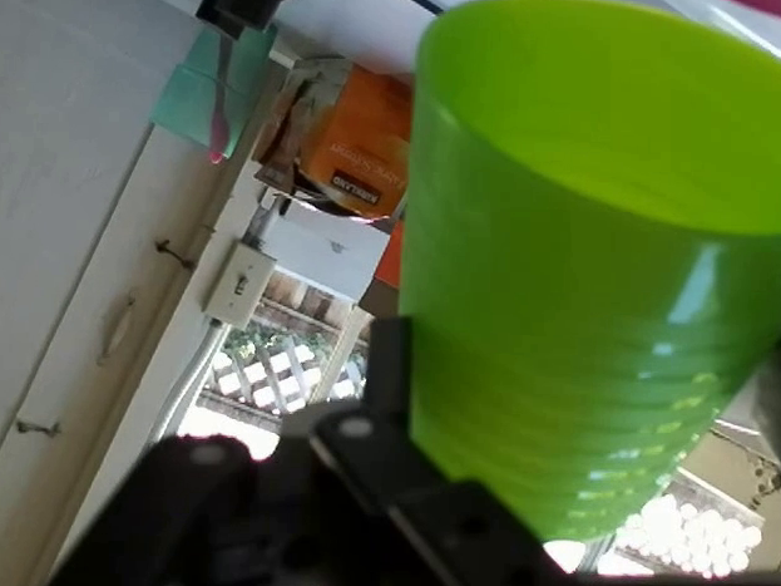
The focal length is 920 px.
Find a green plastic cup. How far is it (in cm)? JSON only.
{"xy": [646, 176], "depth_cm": 18.1}
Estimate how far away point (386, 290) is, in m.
0.909
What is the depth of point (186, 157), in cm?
133.5
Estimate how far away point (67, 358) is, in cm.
132.7
